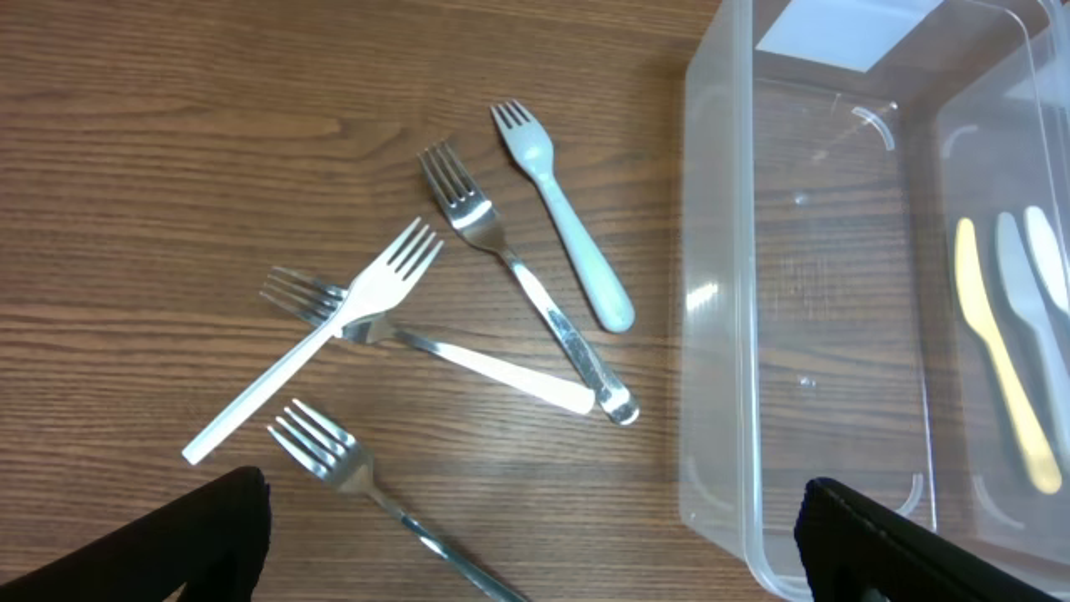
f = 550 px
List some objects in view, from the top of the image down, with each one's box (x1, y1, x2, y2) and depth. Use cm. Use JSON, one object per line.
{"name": "clear plastic bin", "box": [679, 0, 1070, 599], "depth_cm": 37.1}
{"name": "white plastic fork", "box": [492, 100, 635, 333], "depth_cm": 32.6}
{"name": "silver metal fork", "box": [418, 142, 639, 425], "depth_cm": 31.5}
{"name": "white plastic knife", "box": [996, 212, 1070, 467], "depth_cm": 32.3}
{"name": "white plastic fork", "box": [182, 217, 443, 465], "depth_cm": 30.3}
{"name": "yellow plastic knife", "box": [955, 219, 1062, 495], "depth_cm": 33.1}
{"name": "silver metal fork", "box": [261, 266, 594, 415], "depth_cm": 29.6}
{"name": "silver metal fork", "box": [268, 400, 525, 602], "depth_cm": 27.9}

